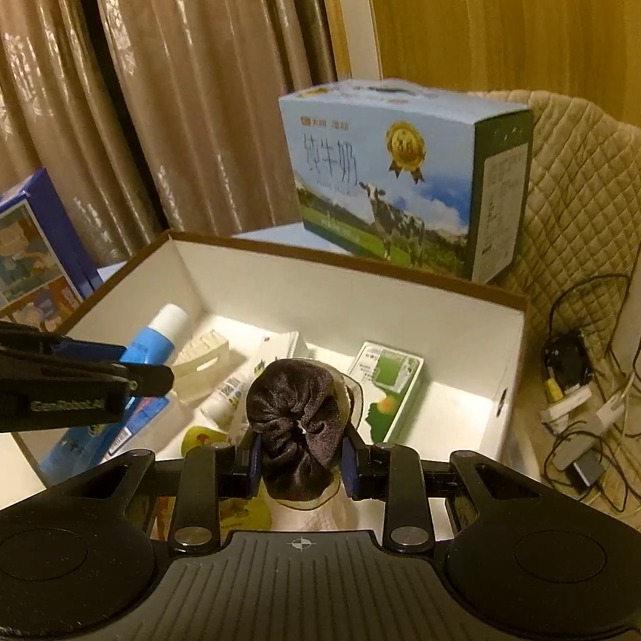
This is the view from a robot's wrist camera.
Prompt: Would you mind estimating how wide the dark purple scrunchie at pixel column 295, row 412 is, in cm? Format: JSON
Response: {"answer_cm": 2.8}

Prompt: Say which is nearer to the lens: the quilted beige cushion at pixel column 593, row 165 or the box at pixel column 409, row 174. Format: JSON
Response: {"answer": "box"}

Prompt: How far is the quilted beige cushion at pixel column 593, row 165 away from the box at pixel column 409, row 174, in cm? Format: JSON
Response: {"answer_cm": 38.8}

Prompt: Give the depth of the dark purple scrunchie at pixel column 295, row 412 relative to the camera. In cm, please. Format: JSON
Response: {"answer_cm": 12.4}

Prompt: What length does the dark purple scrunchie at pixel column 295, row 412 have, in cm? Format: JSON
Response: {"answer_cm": 5.1}

